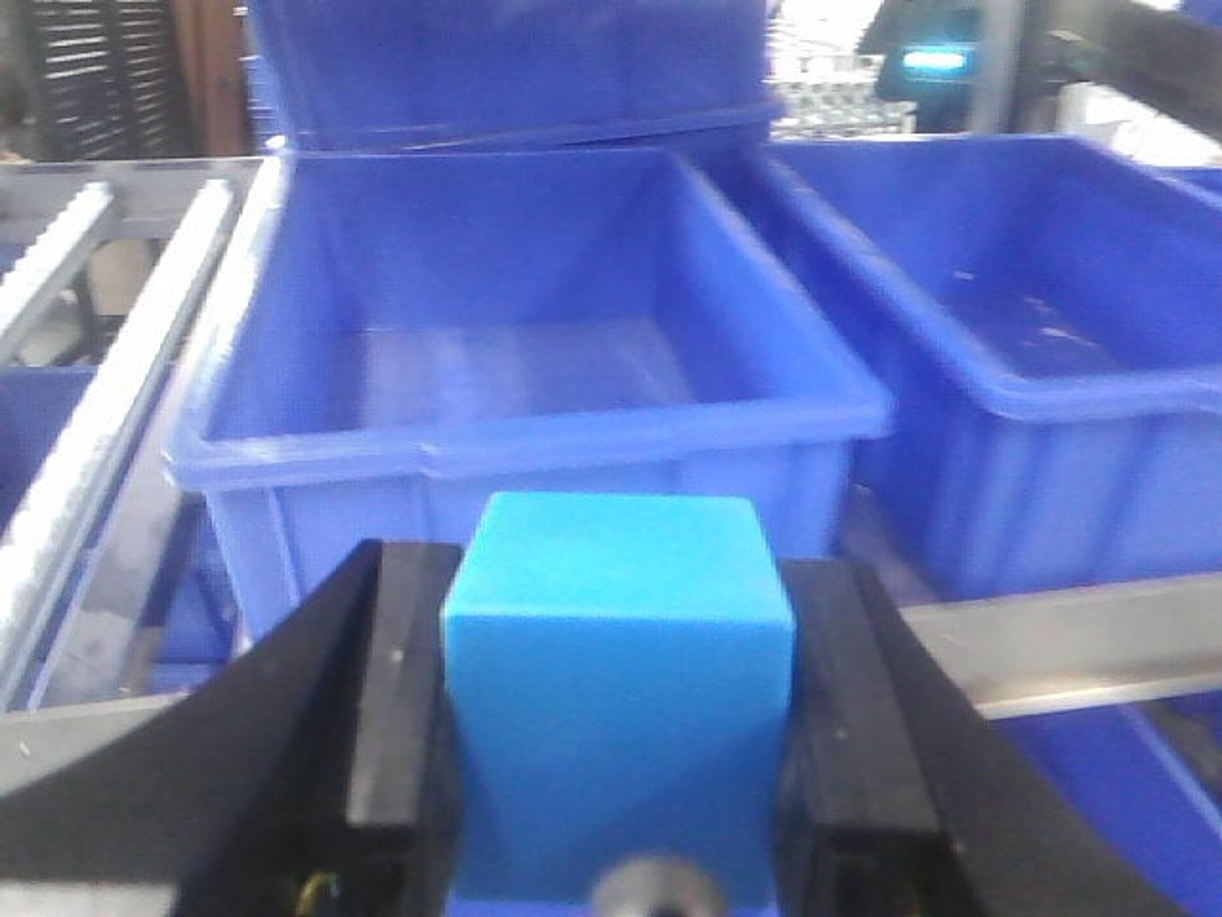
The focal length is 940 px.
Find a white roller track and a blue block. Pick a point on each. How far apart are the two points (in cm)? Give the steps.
White roller track: pixel (96, 383), depth ~ 79.9 cm
Blue block: pixel (617, 736), depth ~ 9.7 cm
Difference in the image plane ~ 41.6 cm
Depth difference = 79.9 - 9.7 = 70.2 cm
Total distance = sqrt(difference in the image plane**2 + depth difference**2) = sqrt(41.6**2 + 70.2**2) = 81.6 cm
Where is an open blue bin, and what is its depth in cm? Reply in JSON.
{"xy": [533, 383], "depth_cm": 82.9}
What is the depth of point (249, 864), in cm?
6.7
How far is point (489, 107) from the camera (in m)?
0.834
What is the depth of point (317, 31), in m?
0.781
